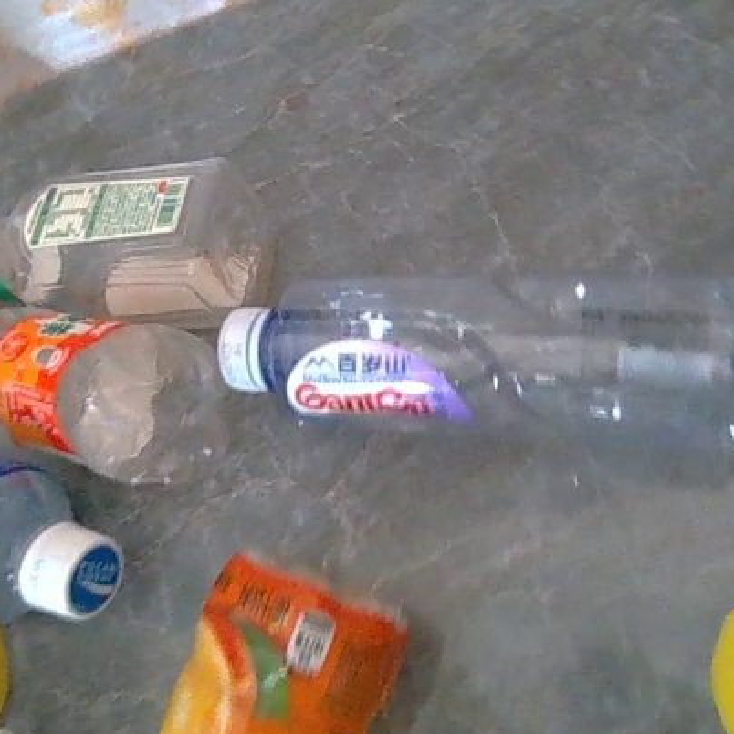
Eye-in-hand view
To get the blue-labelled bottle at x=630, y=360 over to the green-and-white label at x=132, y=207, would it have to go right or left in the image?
Left

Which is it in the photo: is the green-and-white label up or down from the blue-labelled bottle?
Up

